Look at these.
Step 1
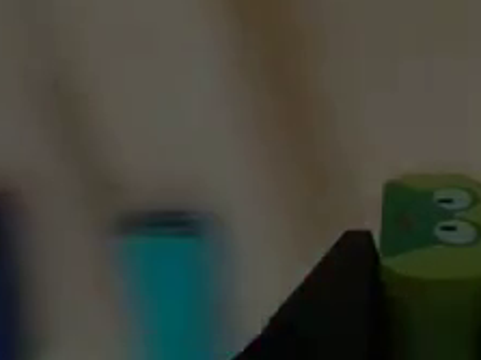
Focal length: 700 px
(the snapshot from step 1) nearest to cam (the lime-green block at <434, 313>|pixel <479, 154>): the lime-green block at <434, 313>
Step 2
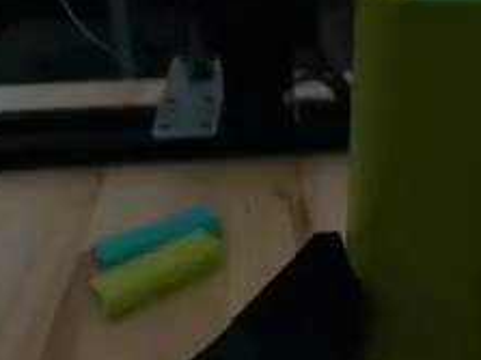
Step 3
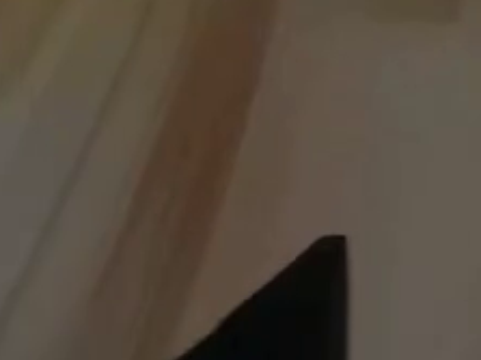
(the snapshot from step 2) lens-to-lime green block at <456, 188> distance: 79 mm
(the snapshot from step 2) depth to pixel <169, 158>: 556 mm
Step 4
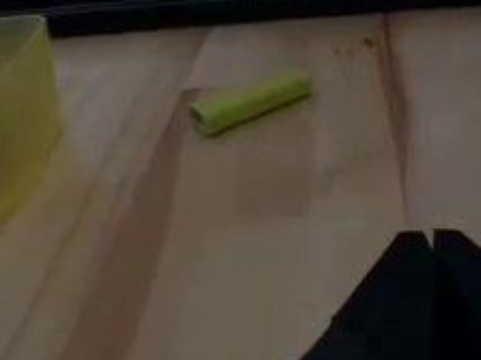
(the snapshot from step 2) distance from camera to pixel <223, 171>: 538 mm
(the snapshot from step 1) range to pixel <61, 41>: 209 mm
